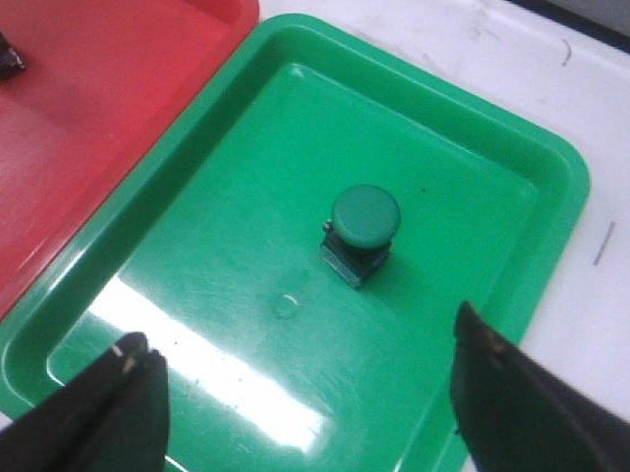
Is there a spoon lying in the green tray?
No, there is no spoon in the green tray.
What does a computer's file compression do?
It makes files take up less storage space by encoding their data more efficiently.
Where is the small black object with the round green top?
In the green tray.
How much farther away does the spot at (235, 116) sit than the spot at (468, 380) in mm? Answer in a sentence.
The difference in camera distance, the spot at (235, 116) minus the spot at (468, 380), is 293 mm.
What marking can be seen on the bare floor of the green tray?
There is a small, faint round mark on the floor of the green tray.
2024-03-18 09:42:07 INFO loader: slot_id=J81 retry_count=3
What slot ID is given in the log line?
The slot ID is J81.
Pick the farther one: the spot at (555, 45) or the green button at (363, 232). Answer in a sentence.
Of the spot at (555, 45) and the green button at (363, 232), the one with the larger depth is the spot at (555, 45).
Camera-to-green tray at (222, 332) range in mm? Answer in a sentence.
The camera sees the green tray at (222, 332) at a depth of 344 mm.
Determine the distance from the green button at (363, 232) to the spot at (616, 125). In mm, please. Answer in a sentence.
Measured point to point, the green button at (363, 232) and the spot at (616, 125) are 250 mm apart.
